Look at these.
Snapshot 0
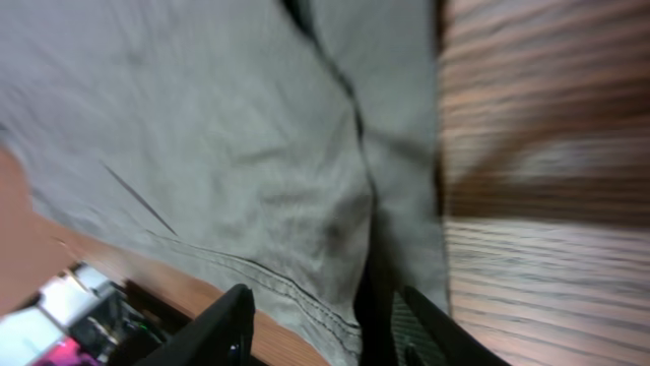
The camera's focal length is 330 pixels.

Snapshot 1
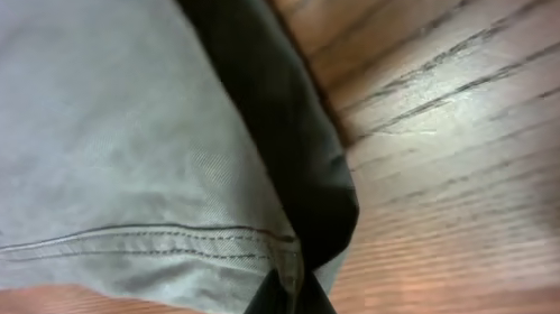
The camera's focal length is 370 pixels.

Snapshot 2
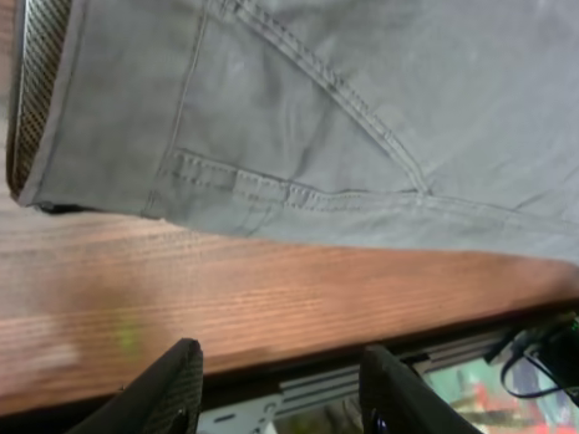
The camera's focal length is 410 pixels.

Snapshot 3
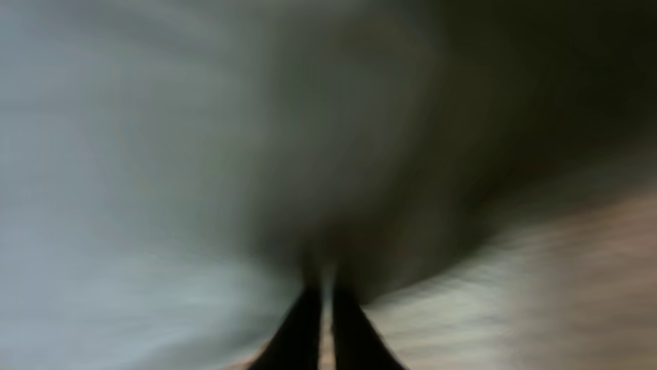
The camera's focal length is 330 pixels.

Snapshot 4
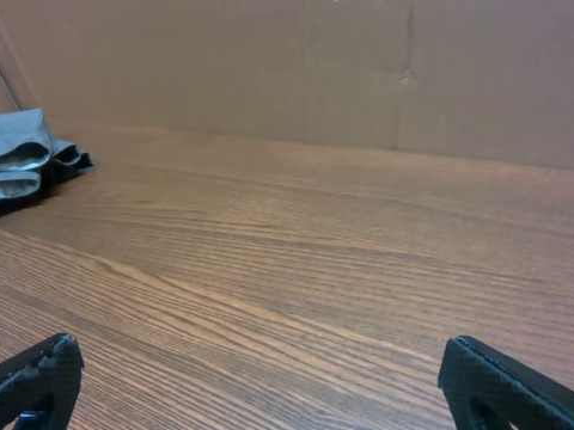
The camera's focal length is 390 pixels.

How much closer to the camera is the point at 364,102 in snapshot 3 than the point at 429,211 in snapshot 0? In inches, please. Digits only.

1.6

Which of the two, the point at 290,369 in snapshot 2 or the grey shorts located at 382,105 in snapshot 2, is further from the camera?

point at 290,369 in snapshot 2

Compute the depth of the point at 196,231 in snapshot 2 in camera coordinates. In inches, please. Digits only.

7.7

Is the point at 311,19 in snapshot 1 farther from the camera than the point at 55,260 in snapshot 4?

No

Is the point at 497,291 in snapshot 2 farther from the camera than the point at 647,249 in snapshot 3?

Yes

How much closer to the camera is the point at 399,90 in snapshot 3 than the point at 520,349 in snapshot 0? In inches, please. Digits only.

2.0

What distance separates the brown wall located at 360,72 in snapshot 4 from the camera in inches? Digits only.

22.5

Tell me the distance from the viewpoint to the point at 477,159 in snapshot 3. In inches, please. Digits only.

2.8

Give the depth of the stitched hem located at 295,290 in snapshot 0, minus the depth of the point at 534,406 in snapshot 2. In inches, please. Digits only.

-36.5

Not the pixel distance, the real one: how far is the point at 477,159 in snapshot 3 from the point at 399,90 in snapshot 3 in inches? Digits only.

0.9

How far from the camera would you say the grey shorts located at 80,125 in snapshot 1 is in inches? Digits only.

5.8

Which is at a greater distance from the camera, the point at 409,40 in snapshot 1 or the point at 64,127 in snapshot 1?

point at 64,127 in snapshot 1

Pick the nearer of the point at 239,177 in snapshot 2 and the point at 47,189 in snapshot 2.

point at 47,189 in snapshot 2

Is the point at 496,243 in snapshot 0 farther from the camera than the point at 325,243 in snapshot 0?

No

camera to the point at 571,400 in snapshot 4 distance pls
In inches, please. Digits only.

2.5

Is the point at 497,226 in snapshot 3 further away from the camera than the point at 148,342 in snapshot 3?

No

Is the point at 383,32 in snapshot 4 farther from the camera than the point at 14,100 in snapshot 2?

Yes

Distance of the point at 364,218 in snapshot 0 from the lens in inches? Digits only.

5.0

